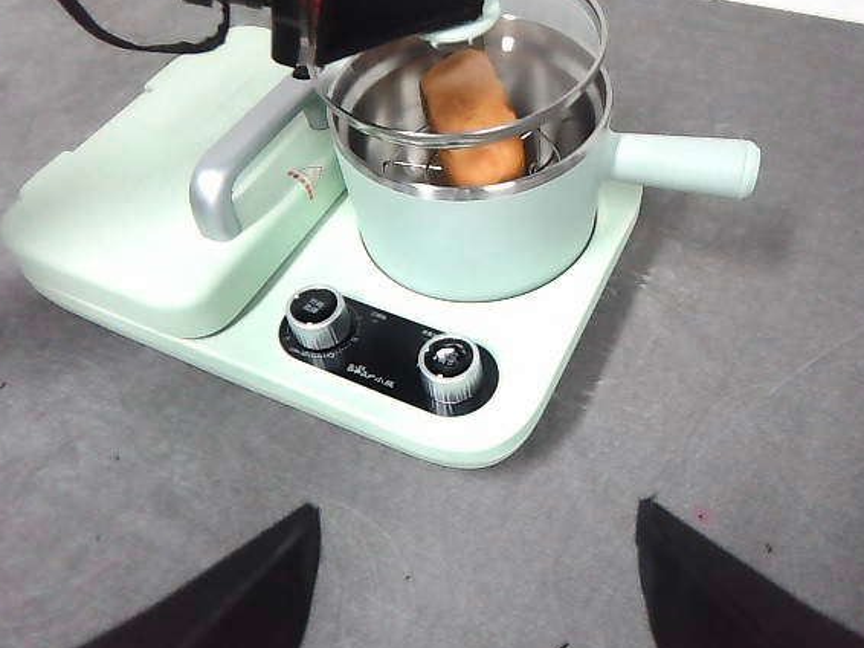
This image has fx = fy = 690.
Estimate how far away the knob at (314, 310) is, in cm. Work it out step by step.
Real size ≈ 3.6 cm
Edges: (304, 289), (332, 345)
Size in pixels = √((332 - 304)² + (345 - 289)²) = 63 px
Depth = focal length × real size / size in pixels = 690 × 3.6 / 63 = 39.4 cm
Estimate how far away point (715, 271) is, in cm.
48.3
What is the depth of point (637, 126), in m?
0.577
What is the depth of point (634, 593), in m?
0.360
